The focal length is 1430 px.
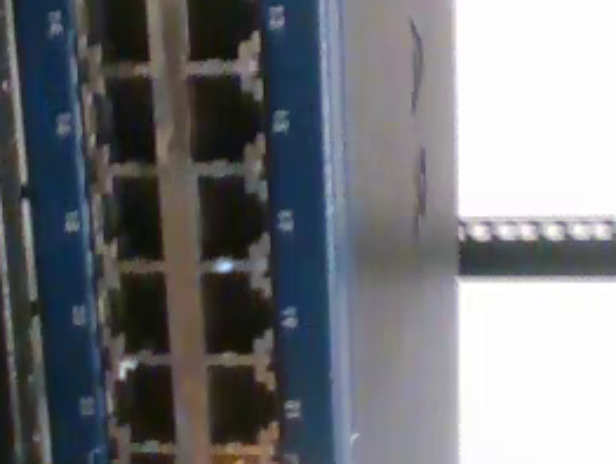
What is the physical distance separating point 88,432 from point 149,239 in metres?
0.032

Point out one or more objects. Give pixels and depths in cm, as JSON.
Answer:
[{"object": "blue switch", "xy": [370, 262], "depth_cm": 23.6}]

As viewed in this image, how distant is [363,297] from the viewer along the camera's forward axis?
0.740 feet

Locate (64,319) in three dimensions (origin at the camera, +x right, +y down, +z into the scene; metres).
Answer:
(-0.036, 0.013, 0.209)

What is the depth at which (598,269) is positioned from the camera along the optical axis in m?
0.950

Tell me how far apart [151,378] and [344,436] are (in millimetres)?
30

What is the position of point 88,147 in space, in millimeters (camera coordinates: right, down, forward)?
(-31, -12, 203)

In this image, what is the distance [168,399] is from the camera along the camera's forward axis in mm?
211

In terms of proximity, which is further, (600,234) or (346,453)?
(600,234)

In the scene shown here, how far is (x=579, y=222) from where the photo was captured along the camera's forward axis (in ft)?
3.142

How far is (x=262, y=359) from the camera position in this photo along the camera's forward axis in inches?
8.15

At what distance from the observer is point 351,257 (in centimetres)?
21.4

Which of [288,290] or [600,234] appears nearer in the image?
[288,290]

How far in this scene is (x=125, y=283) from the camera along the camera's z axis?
207 mm

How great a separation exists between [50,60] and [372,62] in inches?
2.40

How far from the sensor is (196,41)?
0.197m

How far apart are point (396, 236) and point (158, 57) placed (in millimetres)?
86
